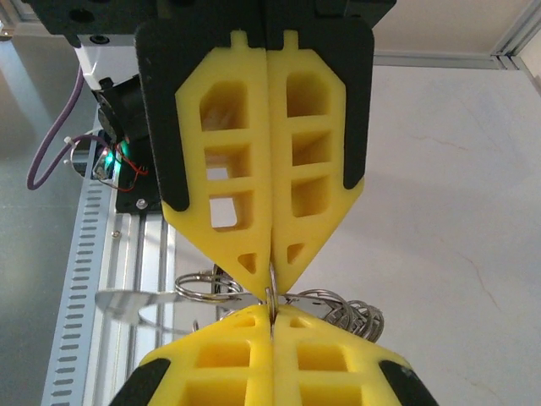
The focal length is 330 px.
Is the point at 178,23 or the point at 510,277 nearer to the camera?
the point at 178,23

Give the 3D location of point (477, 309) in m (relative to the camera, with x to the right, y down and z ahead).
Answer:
(0.275, 0.141, 0.435)

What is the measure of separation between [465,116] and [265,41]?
0.668 m

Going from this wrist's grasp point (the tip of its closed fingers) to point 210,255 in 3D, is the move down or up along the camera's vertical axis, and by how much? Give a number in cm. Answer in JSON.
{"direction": "up", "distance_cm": 2.1}

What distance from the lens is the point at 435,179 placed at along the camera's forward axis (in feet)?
1.744

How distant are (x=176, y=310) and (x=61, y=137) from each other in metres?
0.313

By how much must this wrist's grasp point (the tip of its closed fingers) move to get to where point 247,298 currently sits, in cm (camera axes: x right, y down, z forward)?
(-0.9, 0.2, 3.1)

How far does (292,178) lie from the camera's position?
79 millimetres

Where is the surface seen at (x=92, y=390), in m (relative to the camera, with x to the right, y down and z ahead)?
(-0.184, 0.195, 0.343)

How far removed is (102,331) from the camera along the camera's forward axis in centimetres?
37.1

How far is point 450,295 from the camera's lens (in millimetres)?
440

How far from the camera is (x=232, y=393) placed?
0.193 feet

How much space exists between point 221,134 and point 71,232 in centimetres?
42.9

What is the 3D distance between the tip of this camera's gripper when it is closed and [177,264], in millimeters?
347

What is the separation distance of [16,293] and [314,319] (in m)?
0.431

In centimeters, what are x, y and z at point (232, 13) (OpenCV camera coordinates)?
(-0.7, -3.8, 6.6)

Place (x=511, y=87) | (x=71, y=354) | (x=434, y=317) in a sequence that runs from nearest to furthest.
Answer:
(x=71, y=354) < (x=434, y=317) < (x=511, y=87)

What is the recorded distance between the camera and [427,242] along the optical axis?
0.475 meters

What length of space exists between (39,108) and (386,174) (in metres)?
0.548

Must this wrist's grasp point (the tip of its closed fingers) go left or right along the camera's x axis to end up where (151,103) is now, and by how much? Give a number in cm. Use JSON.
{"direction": "left", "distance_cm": 2.5}

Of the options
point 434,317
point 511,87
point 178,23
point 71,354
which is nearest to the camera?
point 178,23

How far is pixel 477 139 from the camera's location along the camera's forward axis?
0.586m

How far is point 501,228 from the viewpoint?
502 millimetres

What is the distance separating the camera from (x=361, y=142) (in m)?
0.082

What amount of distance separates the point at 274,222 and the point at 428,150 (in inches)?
21.95

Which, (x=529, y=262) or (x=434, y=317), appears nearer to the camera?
(x=434, y=317)

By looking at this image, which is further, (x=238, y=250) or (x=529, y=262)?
(x=529, y=262)
